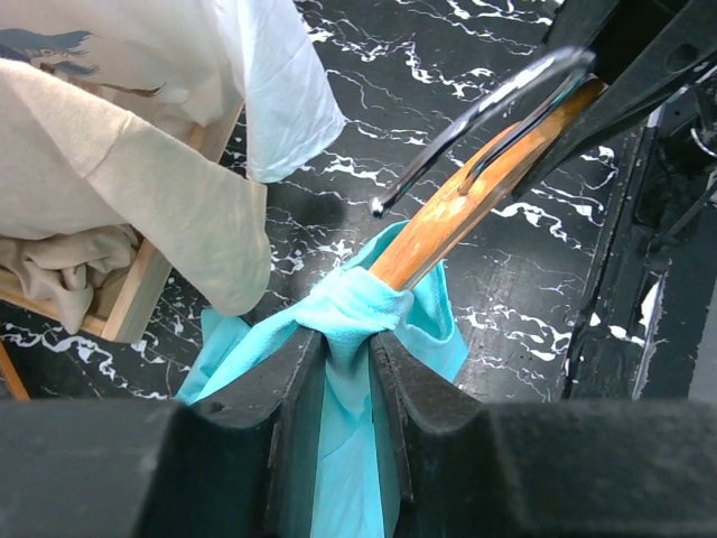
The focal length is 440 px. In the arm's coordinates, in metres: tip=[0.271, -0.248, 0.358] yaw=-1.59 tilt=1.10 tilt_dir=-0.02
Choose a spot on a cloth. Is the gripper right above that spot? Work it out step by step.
Cloth: at (350, 305)
Where the gripper would land: (344, 327)
Error right in the picture ~ 0.002 m
Error up in the picture ~ 0.004 m
Picture right, in the arm's axes = (cos(yaw), sin(yaw)) = (cos(-1.59), sin(-1.59)) = (-0.019, -1.000)
Picture up, in the arm's axes = (-sin(yaw), cos(yaw)) = (1.000, -0.019)
Move = error right * picture right + error up * picture up = 0.002 * (-0.019, -1.000) + 0.004 * (1.000, -0.019) = (0.004, -0.002) m
Goal = tip + move = (0.271, -0.248) + (0.004, -0.002) = (0.275, -0.250) m
Distance to move = sqrt(0.004**2 + (-0.002)**2) = 0.004 m
Lined up (within 0.02 m)? 0.004 < 0.02, so yes
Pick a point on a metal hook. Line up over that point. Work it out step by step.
Metal hook: at (576, 61)
Where the gripper would land: (344, 327)
Error right in the picture ~ 0.092 m
Error up in the picture ~ 0.107 m
Picture right, in the arm's axes = (cos(yaw), sin(yaw)) = (cos(-1.59), sin(-1.59)) = (-0.019, -1.000)
Picture up, in the arm's axes = (-sin(yaw), cos(yaw)) = (1.000, -0.019)
Move = error right * picture right + error up * picture up = 0.092 * (-0.019, -1.000) + 0.107 * (1.000, -0.019) = (0.105, -0.094) m
Goal = tip + move = (0.271, -0.248) + (0.105, -0.094) = (0.376, -0.342) m
Distance to move = sqrt(0.105**2 + (-0.094)**2) = 0.141 m
Lined up before the move (within 0.02 m)? 0.141 >= 0.02, so no
